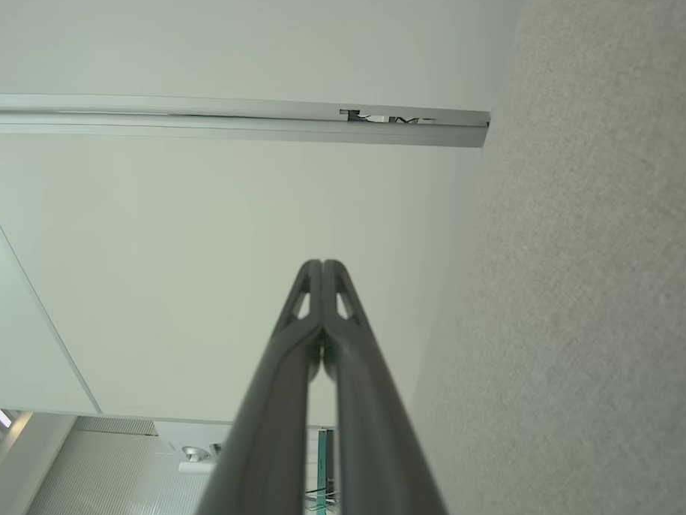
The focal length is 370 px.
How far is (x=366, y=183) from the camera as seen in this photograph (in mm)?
718

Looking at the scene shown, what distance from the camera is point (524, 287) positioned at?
10.67 inches

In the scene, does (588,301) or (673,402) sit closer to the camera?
(673,402)

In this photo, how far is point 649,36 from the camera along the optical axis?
0.550ft

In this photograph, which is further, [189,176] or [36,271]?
[36,271]

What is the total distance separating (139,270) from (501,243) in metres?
0.792

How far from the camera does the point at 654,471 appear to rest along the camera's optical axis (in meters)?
0.161

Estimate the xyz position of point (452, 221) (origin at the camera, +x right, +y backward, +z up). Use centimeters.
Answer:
(22.1, -75.8, 7.5)

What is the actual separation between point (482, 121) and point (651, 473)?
1.976 feet

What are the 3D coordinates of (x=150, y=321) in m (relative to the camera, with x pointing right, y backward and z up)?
(-0.494, -0.913, -0.163)

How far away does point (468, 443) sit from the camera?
366mm

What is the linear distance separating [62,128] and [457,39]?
0.706 metres

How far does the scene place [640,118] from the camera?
0.173 metres

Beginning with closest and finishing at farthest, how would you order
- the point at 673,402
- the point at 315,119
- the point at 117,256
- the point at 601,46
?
the point at 673,402, the point at 601,46, the point at 315,119, the point at 117,256

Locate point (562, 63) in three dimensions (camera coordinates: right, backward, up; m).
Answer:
(0.142, -0.237, 0.126)

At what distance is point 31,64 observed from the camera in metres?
0.588

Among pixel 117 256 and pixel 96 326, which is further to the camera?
pixel 96 326

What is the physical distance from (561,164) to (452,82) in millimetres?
449

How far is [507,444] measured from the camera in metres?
0.285

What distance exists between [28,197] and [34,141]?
134 mm

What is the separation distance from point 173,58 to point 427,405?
0.680 m

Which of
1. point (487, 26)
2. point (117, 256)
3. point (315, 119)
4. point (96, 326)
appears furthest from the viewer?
point (96, 326)

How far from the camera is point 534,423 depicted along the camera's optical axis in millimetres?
251
